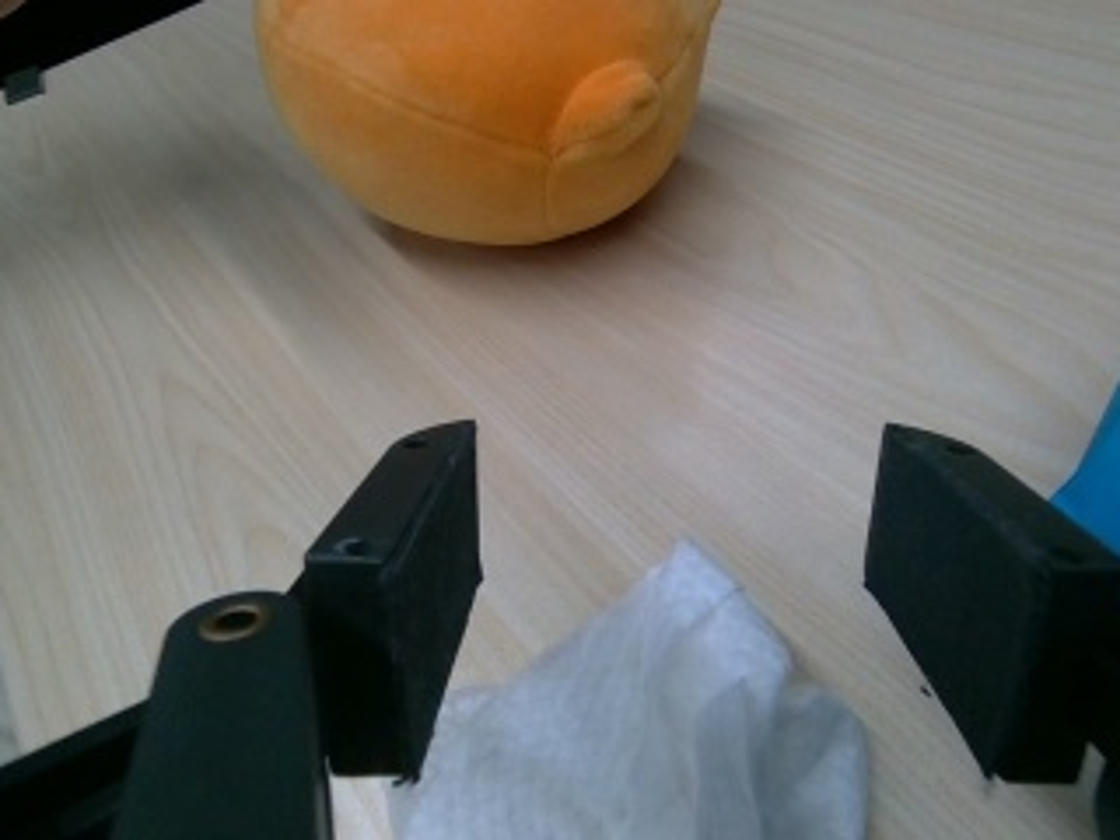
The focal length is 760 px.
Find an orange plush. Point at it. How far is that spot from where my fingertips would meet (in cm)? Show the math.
Where the fingertips would meet: pixel (660, 478), depth ≈ 11.2 cm
Orange plush: pixel (491, 113), depth ≈ 20.3 cm
Ahead = object depth − fingertip depth = 20.3 − 11.2 = 9.1 cm
Right of the fingertips ≈ -3.8 cm
Down from the fingertips ≈ -9.1 cm
Total distance = √(ahead² + right² + down²) = √(9.1² + (-3.8)² + (-9.1)²) = 13.4 cm
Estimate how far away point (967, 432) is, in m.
0.189
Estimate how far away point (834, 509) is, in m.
0.182
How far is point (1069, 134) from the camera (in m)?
0.255
